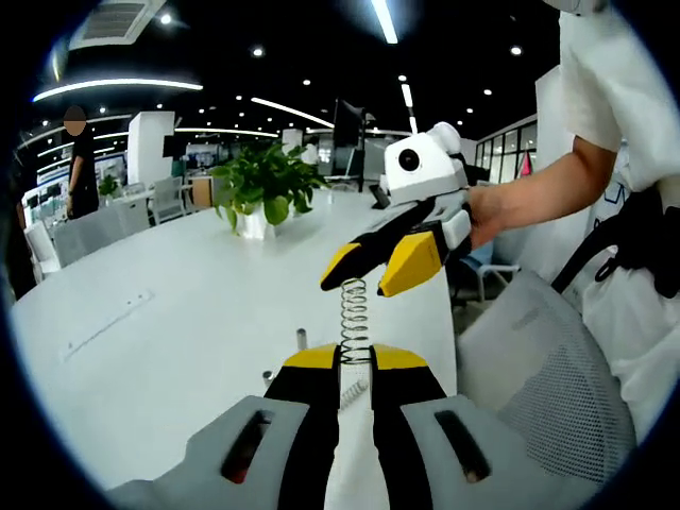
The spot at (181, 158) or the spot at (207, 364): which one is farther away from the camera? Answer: the spot at (181, 158)
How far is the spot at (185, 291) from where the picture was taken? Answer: about 38.3 cm
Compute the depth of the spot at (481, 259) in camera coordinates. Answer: about 107.8 cm
